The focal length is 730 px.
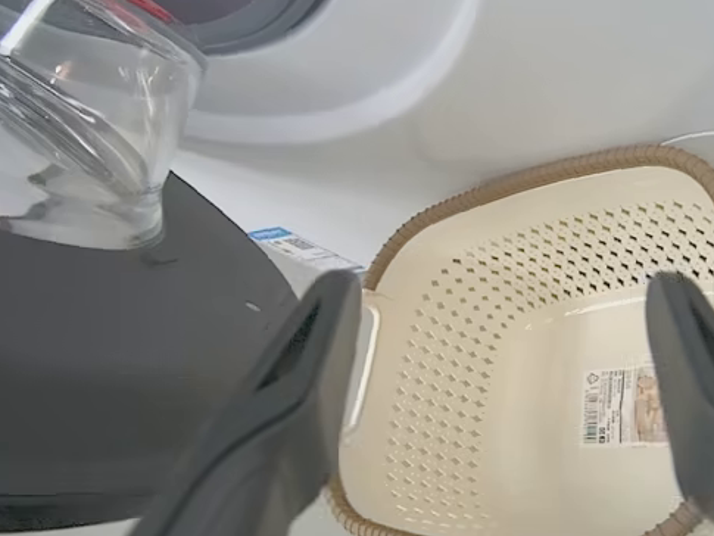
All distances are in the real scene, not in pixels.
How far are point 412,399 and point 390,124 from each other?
0.696 feet

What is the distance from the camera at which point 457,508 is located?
21.19 inches

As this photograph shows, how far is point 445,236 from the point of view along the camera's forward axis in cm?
52.3

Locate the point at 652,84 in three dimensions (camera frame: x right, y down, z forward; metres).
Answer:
(0.145, -0.089, 0.332)

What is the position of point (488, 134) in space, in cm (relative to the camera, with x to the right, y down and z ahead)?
(7.8, -7.9, 42.2)

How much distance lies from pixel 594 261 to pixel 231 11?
0.295 m

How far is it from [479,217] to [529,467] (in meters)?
0.188

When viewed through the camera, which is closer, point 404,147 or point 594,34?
point 594,34

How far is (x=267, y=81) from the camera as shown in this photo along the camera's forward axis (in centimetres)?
47.4

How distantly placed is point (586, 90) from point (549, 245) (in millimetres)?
165

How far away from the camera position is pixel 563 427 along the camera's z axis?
0.522m

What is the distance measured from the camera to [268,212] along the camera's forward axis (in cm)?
66.0

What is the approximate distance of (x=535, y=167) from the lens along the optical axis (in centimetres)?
44.3

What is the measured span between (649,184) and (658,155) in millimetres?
23

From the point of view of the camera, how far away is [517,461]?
0.543 metres

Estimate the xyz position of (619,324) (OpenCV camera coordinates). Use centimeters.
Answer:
(19.2, 4.4, 51.7)

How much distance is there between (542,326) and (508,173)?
161mm

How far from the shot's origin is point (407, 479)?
0.527m

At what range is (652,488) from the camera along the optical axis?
1.481 ft
